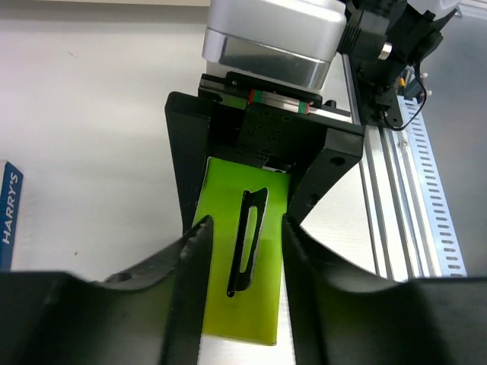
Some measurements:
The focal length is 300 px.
Aligning the TCP with the blue-and-white box seen at (x=11, y=176) requires a shift to the left.
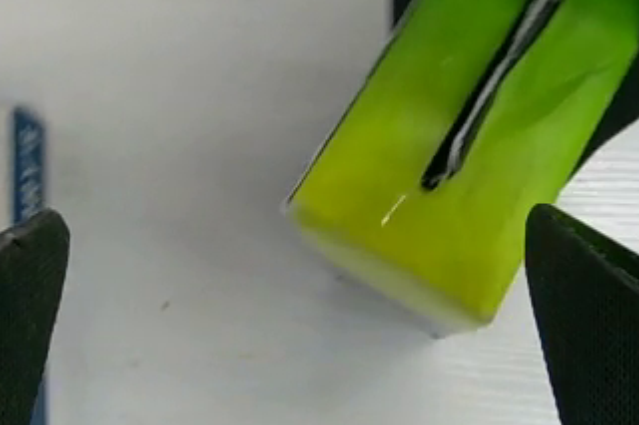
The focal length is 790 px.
Aligning the TCP with the lime-topped box seen at (x=466, y=132) requires a shift to the right.
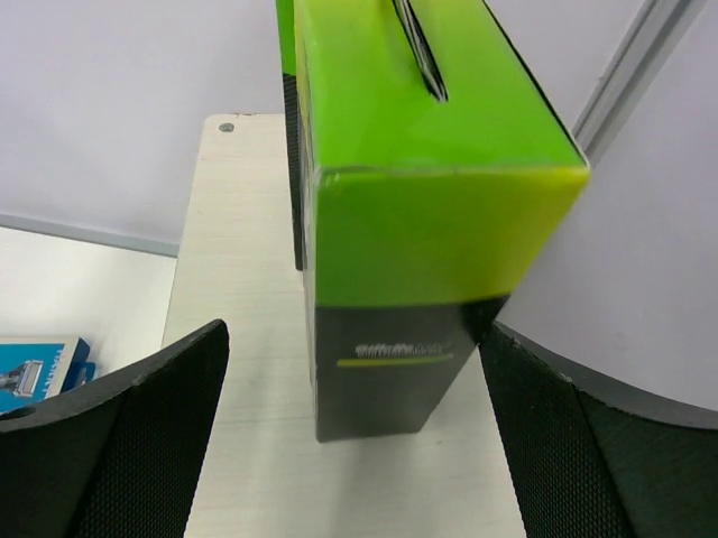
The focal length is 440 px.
Aligning the TCP with the box seen at (x=442, y=167) requires a shift to the right.
